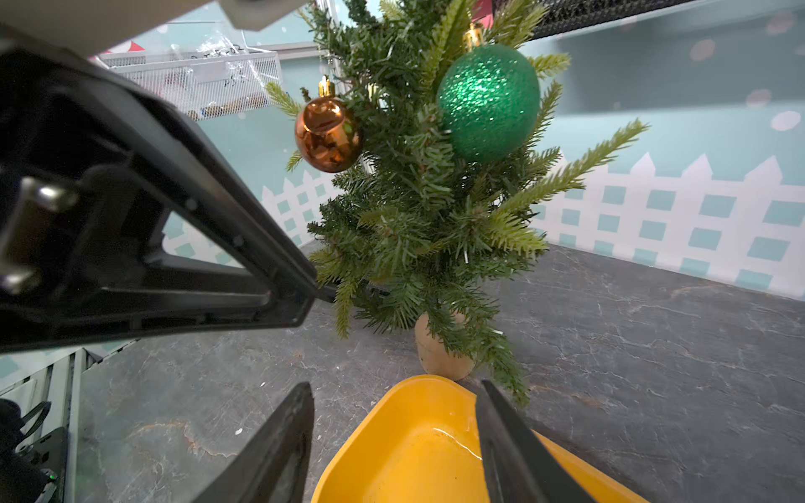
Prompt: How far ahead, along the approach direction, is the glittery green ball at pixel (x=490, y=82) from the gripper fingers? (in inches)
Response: 4 in.

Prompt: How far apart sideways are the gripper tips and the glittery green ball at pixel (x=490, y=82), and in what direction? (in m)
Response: 0.05 m to the right.

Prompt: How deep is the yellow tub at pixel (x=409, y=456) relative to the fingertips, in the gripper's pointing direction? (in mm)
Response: 105 mm.

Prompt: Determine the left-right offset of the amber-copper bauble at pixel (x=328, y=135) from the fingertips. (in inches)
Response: 2 in to the left.

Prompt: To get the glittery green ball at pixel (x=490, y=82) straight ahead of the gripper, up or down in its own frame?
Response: Up.

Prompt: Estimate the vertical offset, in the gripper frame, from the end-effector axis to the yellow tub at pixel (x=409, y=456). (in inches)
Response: 9 in down.

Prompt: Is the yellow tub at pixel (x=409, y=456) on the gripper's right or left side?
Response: Right.

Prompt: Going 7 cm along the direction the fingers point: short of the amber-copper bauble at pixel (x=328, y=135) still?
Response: Yes.

